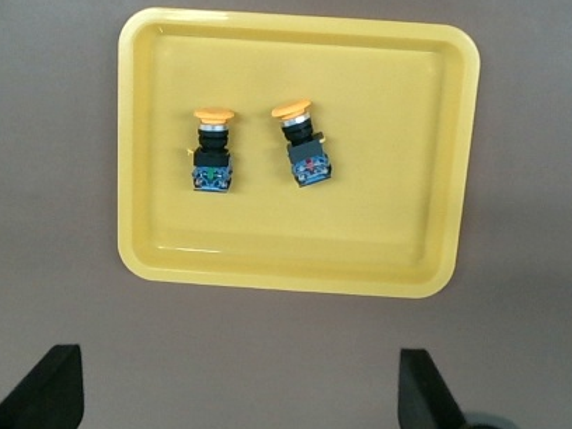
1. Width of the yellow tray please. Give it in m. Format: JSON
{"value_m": 0.332}
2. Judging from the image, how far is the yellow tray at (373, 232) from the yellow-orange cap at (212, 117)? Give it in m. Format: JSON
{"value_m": 0.200}
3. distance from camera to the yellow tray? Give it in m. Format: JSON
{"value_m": 0.554}
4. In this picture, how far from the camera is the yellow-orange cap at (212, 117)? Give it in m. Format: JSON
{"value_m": 0.508}
